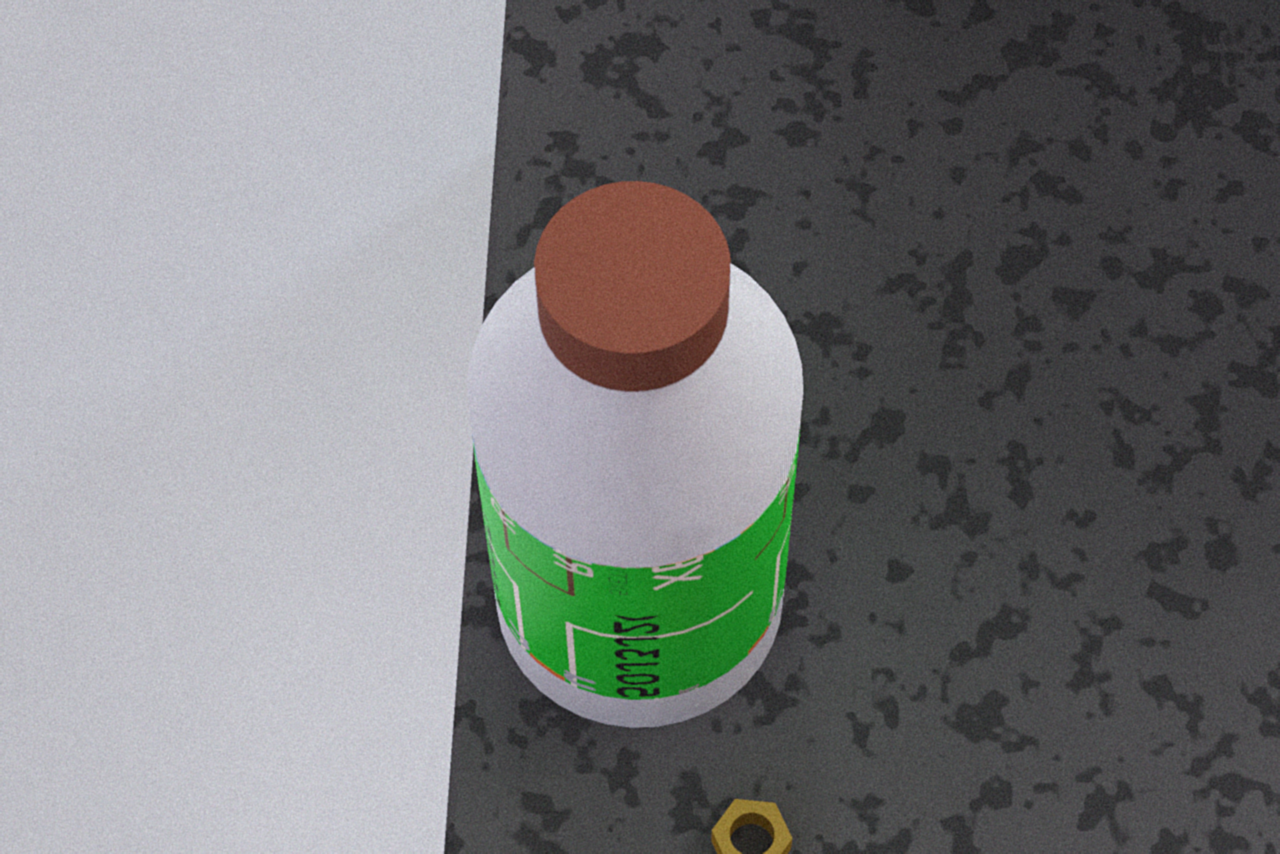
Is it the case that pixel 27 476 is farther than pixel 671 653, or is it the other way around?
pixel 27 476

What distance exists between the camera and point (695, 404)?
1.447ft

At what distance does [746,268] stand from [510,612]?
101 mm

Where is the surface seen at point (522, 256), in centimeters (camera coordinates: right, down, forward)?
(-2.4, -3.5, 57.8)

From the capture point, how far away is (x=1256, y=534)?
0.55m

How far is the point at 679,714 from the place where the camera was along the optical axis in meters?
0.53

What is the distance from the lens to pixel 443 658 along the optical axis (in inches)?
55.46

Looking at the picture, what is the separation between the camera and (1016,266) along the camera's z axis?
22.66 inches

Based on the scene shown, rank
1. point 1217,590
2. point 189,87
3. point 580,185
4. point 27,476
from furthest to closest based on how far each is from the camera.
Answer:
1. point 189,87
2. point 27,476
3. point 580,185
4. point 1217,590

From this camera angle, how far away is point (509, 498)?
1.514ft

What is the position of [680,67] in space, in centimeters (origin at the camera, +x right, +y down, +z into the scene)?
(0.9, -7.6, 59.7)

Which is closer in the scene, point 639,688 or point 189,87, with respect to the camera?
point 639,688

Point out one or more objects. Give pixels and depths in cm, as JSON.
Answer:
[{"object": "bottle", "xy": [636, 459], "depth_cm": 44.4}]

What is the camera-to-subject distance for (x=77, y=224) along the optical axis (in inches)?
59.86

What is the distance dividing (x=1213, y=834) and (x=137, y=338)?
104.4 centimetres

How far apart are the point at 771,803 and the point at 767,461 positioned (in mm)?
90

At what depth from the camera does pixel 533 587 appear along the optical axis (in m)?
0.49

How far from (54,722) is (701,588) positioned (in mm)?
973
